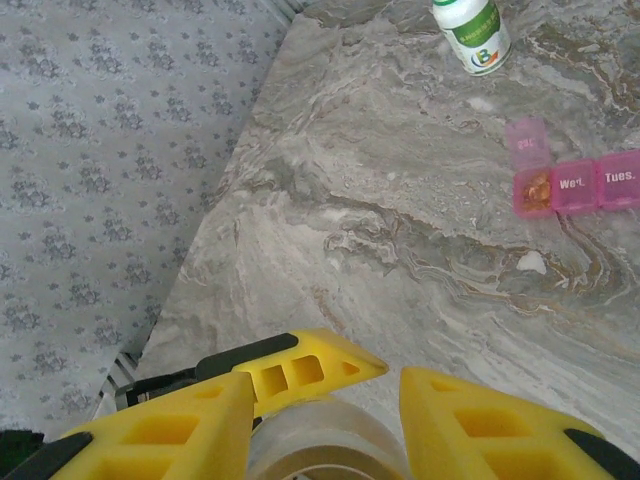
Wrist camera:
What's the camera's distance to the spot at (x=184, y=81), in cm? 68.1 cm
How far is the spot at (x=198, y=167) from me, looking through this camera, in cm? 72.5 cm
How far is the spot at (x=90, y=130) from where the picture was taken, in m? 0.596 m
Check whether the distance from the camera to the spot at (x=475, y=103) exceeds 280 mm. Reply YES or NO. YES
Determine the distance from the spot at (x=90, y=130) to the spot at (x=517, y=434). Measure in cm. 68.8 cm
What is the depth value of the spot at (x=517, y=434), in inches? 2.7 in
